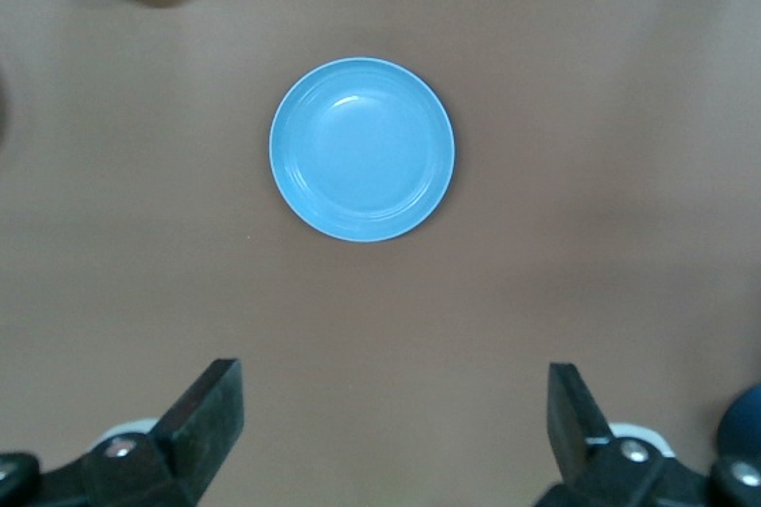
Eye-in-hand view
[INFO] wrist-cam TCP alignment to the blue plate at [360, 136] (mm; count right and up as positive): -67, +65
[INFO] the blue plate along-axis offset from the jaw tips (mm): 420
